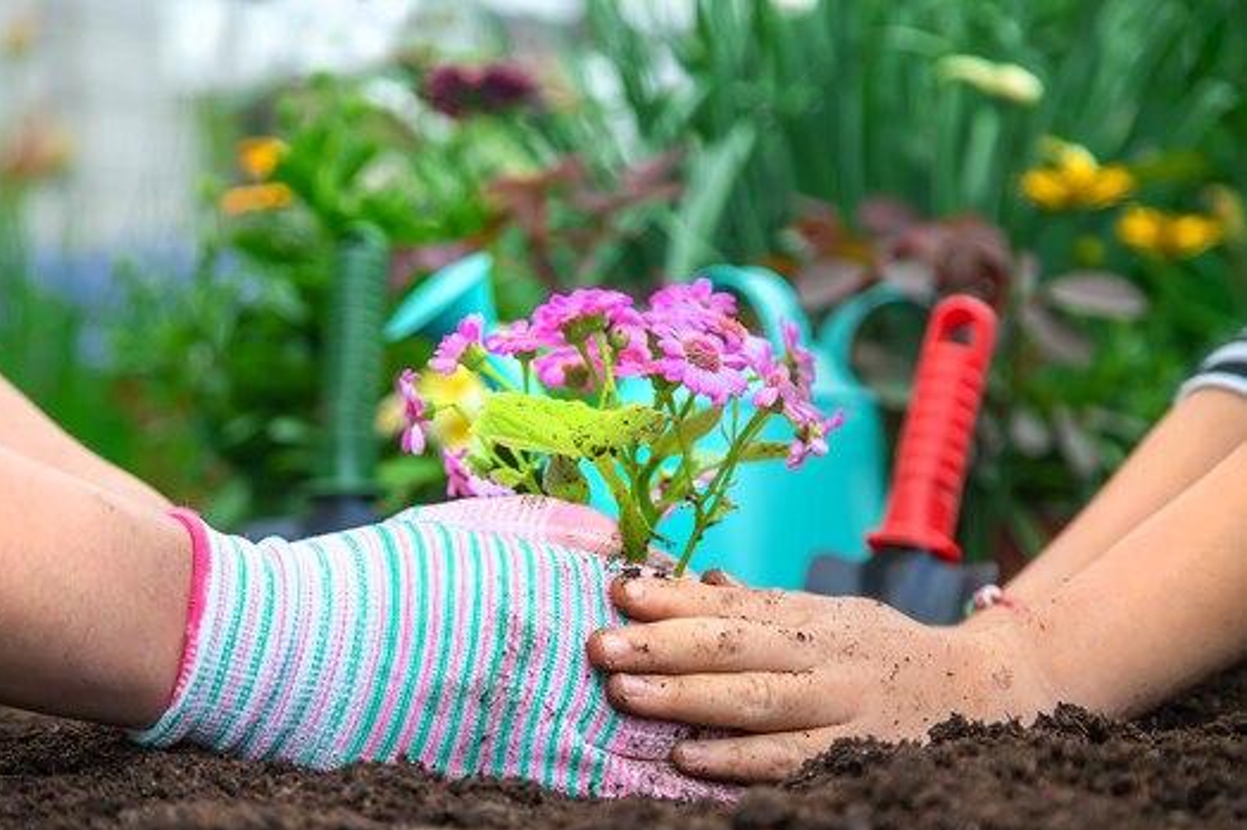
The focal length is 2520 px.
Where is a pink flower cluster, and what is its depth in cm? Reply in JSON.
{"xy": [638, 350], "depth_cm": 77.5}
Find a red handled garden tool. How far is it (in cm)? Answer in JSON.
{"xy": [926, 481], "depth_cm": 94.3}
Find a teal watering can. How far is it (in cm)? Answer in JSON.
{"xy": [767, 486], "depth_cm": 102.5}
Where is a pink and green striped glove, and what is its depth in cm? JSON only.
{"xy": [417, 650], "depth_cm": 74.2}
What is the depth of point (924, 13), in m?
1.386
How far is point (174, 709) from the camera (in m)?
0.731
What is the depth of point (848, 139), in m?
1.296
